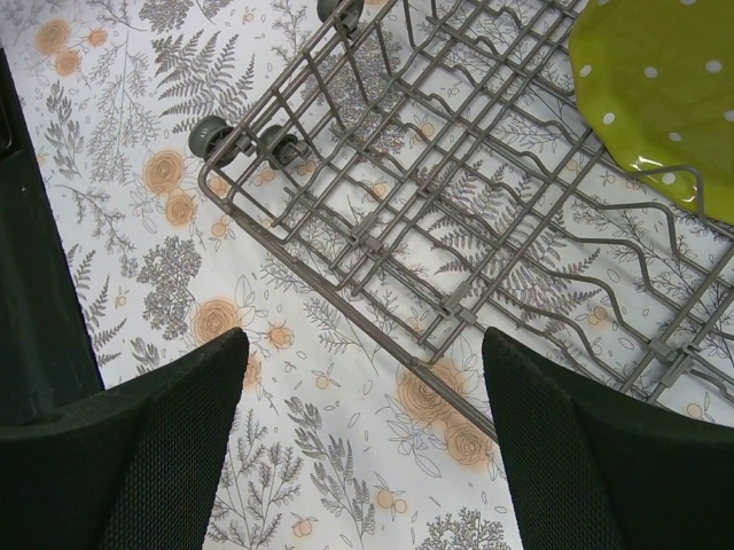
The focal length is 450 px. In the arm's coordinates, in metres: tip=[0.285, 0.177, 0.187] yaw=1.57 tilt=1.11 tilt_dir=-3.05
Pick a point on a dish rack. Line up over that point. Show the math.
Dish rack: pixel (427, 180)
Spot straight below the gripper: (397, 355)
Gap right in the picture ≈ 0.014 m
Gap up in the picture ≈ 0.130 m
Picture right, in the arm's axes = (cos(yaw), sin(yaw)) = (cos(1.57), sin(1.57)) = (0.001, 1.000)
Picture up, in the arm's axes = (-sin(yaw), cos(yaw)) = (-1.000, 0.001)
Move = gap right × picture right + gap up × picture up = 0.014 × (0.001, 1.000) + 0.130 × (-1.000, 0.001) = (-0.130, 0.014) m
Goal = tip + move = (0.285, 0.177) + (-0.130, 0.014) = (0.155, 0.191) m
Length of the move = √((-0.130)² + 0.014²) = 0.131 m
Lined up before the move (within 0.02 m)? 0.131 ≥ 0.02, so no
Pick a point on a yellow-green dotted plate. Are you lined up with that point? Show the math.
Yellow-green dotted plate: pixel (650, 60)
Spot straight below the gripper: (397, 355)
Gap right in the picture ≈ 0.141 m
Gap up in the picture ≈ 0.156 m
Picture right, in the arm's axes = (cos(yaw), sin(yaw)) = (cos(1.57), sin(1.57)) = (0.001, 1.000)
Picture up, in the arm's axes = (-sin(yaw), cos(yaw)) = (-1.000, 0.001)
Move = gap right × picture right + gap up × picture up = 0.141 × (0.001, 1.000) + 0.156 × (-1.000, 0.001) = (-0.156, 0.141) m
Goal = tip + move = (0.285, 0.177) + (-0.156, 0.141) = (0.129, 0.318) m
Length of the move = √((-0.156)² + 0.141²) = 0.210 m
Lined up (within 0.02 m)? 0.210 ≥ 0.02, so no
